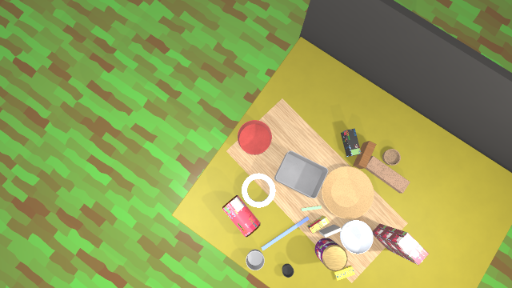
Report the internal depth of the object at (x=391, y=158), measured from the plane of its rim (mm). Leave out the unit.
16
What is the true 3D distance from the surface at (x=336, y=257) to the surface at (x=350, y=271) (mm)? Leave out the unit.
135
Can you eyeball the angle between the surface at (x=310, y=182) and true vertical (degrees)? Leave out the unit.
90
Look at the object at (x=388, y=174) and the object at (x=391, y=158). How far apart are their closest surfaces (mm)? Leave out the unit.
9
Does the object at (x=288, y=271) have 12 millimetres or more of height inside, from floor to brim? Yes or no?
yes
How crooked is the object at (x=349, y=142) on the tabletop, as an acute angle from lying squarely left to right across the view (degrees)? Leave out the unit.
78
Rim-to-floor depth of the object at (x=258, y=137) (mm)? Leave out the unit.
49
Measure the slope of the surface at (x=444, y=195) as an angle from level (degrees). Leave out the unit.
0
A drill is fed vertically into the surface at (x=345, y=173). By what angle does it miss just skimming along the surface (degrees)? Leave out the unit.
60
